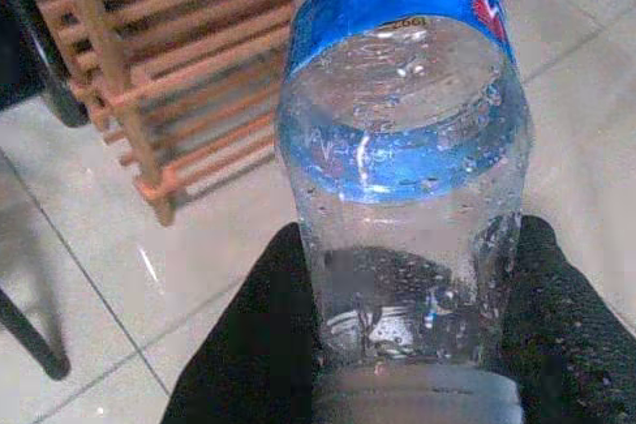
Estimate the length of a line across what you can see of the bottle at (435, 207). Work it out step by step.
Real size ≈ 3.3 cm
Opposite edges: (296, 208), (520, 207)
Size in pixels = √((520 - 296)² + (208 - 207)²) = 224 px
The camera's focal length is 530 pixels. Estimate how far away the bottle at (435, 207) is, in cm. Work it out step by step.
Distance = focal length · real size / size in pixels = 530 · 3.3 / 224 = 7.8 cm
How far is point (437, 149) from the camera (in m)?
0.072
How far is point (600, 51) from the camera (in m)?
1.003
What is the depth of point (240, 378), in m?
0.062
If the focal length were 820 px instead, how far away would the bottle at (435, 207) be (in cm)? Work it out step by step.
Distance = focal length · real size / size in pixels = 820 · 3.3 / 224 = 12.1 cm
